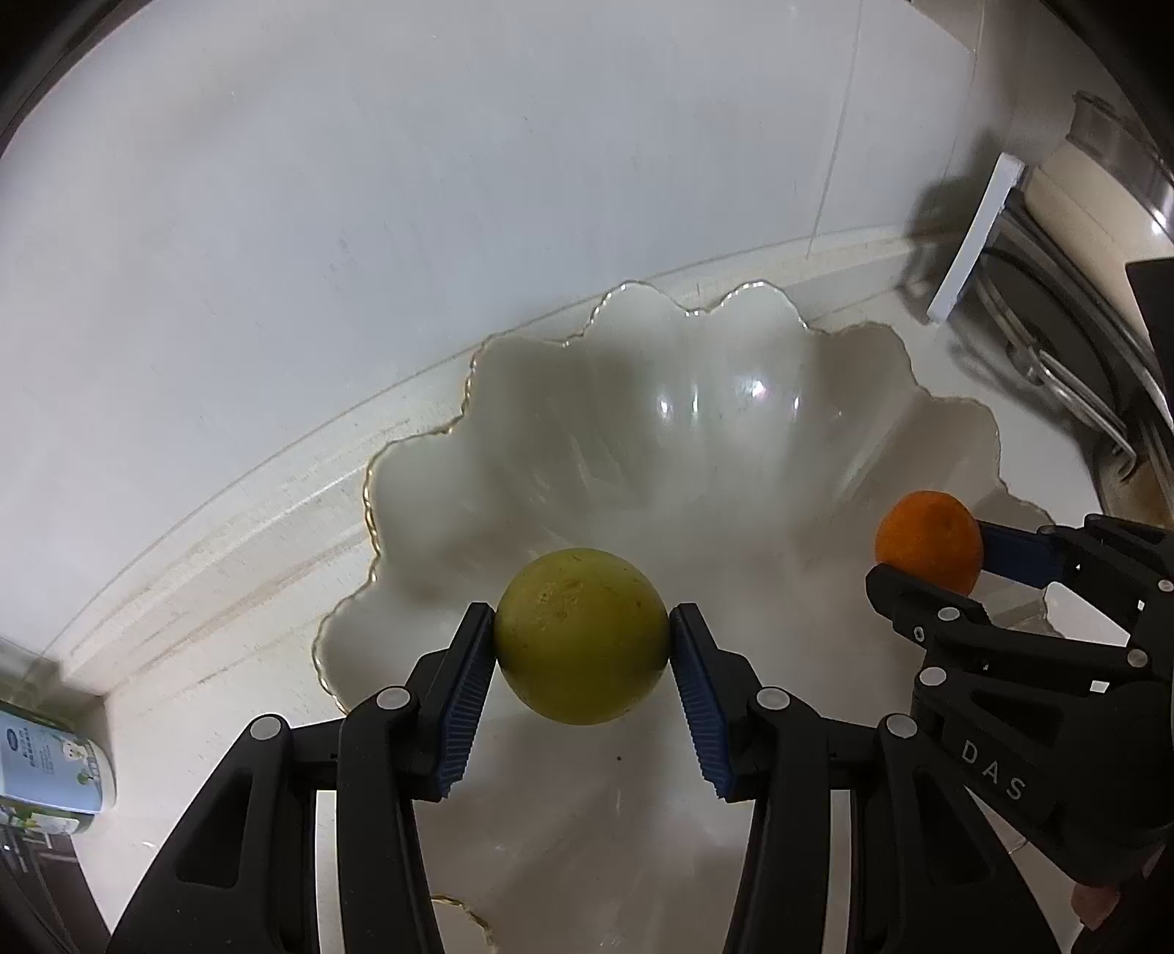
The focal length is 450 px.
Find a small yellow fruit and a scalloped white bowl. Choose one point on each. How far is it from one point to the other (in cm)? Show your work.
Small yellow fruit: pixel (580, 627), depth ≈ 9.6 cm
Scalloped white bowl: pixel (735, 448), depth ≈ 20.2 cm
Offset in the image plane ≈ 8.9 cm
Depth offset = 20.2 − 9.6 = 10.6 cm
Straight-line distance = √(offset in the image plane² + depth offset²) = √(8.9² + 10.6²) = 13.8 cm
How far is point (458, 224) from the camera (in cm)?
12.9
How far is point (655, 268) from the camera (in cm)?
19.1
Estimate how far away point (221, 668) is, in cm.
17.6
